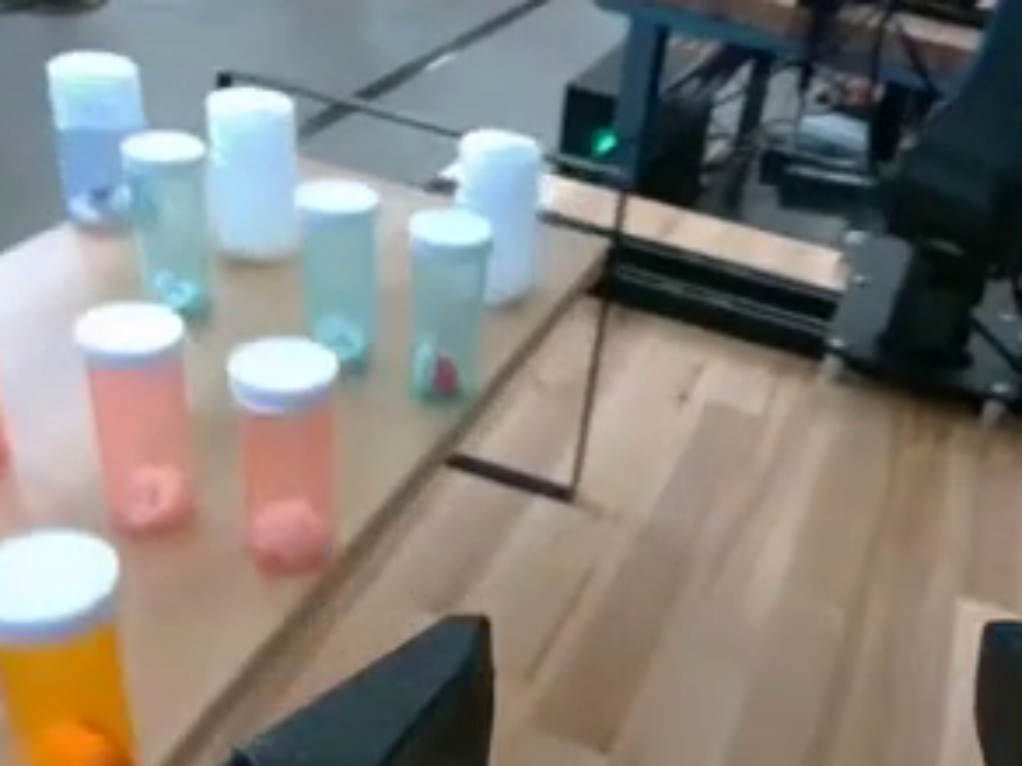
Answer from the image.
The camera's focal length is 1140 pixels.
Operator: Quick one: is the translucent pink bottle seen at (278, 365) under 1 cm wide? (Y/N)
Robot: N.
Operator: The translucent pink bottle seen at (278, 365) is how far from the camera?
Robot: 28.2 cm.
Operator: Please tell me the depth of the white cap seen at (43, 575) as seen from the camera.
Robot: 21.5 cm.
